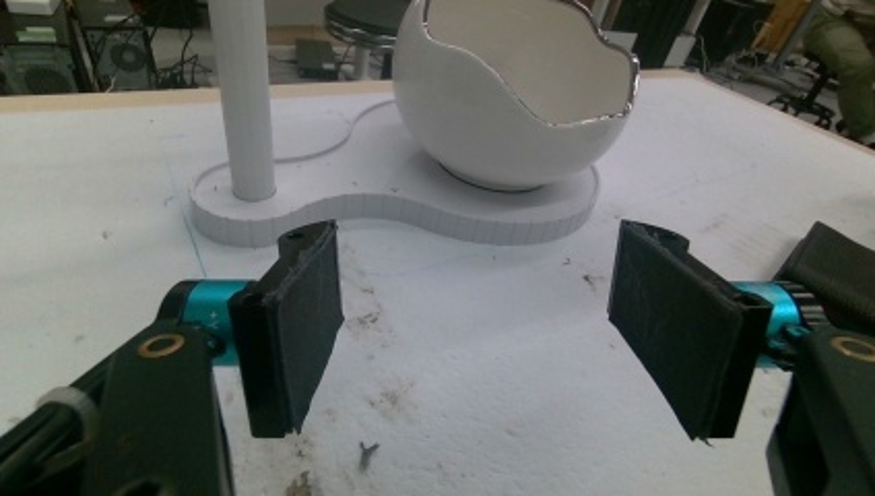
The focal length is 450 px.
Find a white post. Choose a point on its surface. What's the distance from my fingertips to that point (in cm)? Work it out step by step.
Where the fingertips would meet: pixel (475, 277), depth ≈ 11.4 cm
White post: pixel (252, 118), depth ≈ 19.4 cm
Forward = object depth − fingertip depth = 19.4 − 11.4 = 8.0 cm
Right of the fingertips ≈ -9.0 cm
Down from the fingertips ≈ -6.4 cm
Straight-line distance = √(forward² + right² + down²) = √(8.0² + (-9.0)² + (-6.4)²) = 13.6 cm
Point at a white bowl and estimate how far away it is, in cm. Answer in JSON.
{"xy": [494, 135], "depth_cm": 21.6}
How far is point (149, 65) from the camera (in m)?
1.29
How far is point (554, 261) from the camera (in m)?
0.24
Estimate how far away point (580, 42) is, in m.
0.28
